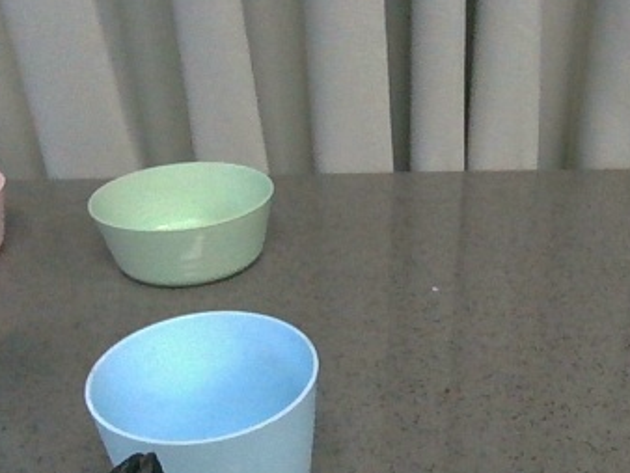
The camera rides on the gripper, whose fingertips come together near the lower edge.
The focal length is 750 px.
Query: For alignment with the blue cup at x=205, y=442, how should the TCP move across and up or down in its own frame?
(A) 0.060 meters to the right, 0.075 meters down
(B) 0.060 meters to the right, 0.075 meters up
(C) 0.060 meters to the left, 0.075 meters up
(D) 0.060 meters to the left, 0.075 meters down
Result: D
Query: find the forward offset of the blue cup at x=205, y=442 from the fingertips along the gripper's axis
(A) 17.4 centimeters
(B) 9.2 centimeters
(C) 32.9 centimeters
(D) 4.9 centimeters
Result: B
